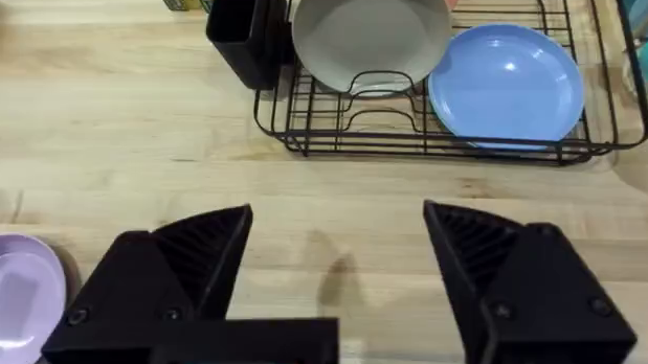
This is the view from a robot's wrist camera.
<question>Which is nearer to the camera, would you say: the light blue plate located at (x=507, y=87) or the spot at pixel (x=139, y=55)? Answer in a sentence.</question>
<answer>Comparing the light blue plate located at (x=507, y=87) with the spot at pixel (x=139, y=55), the nearer to the camera is the light blue plate located at (x=507, y=87).</answer>
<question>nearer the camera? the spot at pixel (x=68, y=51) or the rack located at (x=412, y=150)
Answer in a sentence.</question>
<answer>Out of the spot at pixel (x=68, y=51) and the rack located at (x=412, y=150), closest to the camera is the rack located at (x=412, y=150).</answer>
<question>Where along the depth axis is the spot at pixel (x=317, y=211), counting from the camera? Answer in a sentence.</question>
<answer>From the viewpoint of this photo, the spot at pixel (x=317, y=211) is 46.8 cm away.</answer>
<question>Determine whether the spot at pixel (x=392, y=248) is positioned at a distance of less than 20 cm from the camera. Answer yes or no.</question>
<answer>No.</answer>
